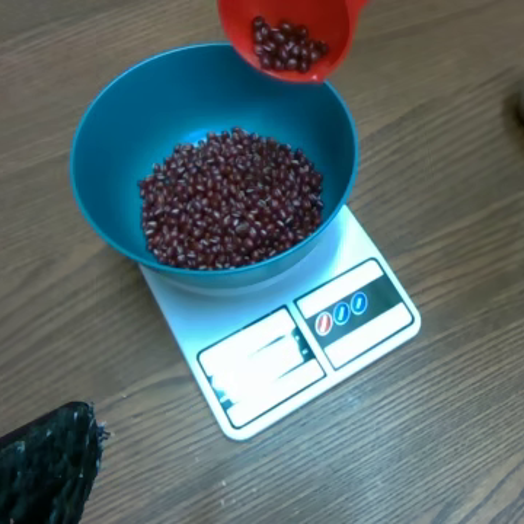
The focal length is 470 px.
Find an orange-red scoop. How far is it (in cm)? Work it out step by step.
Position in the image: (334, 24)
Endpoints: (230, 41), (351, 41)
Size in the image = 351 - 230 = 121 px
True size ≈ 5.9 cm
Distance = focal length × true size / size in the image = 470 × 5.9 / 121 = 22.9 cm
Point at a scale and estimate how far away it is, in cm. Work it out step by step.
Position in the image: (281, 335)
Endpoints: (185, 358), (379, 253)
Size in the image = √((379 - 185)² + (358 - 253)²) = 221 px
True size ≈ 15.1 cm
Distance = focal length × true size / size in the image = 470 × 15.1 / 221 = 32.1 cm
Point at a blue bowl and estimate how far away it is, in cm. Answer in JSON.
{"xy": [191, 93], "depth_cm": 33.2}
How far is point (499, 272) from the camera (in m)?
0.367
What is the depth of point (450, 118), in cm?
43.2
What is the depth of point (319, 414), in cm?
31.5
